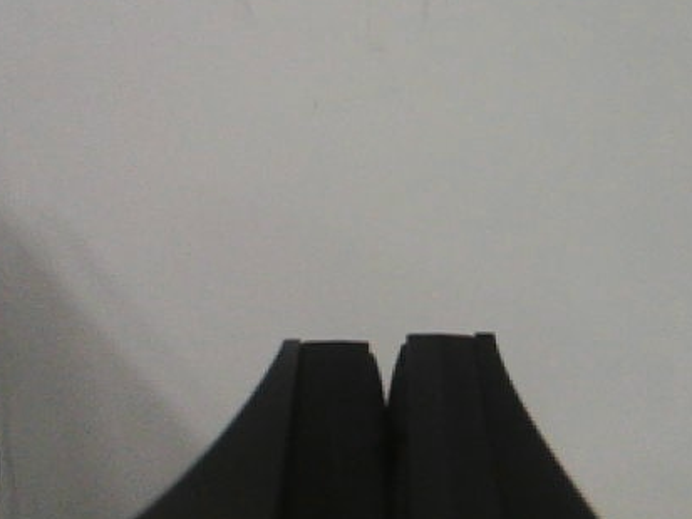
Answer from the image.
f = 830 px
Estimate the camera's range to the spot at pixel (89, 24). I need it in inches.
30.3 inches
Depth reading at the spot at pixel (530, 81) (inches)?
30.1 inches
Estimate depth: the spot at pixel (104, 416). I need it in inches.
32.2 inches
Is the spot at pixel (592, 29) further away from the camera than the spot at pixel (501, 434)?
Yes
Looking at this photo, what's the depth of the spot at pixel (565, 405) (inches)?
31.8 inches
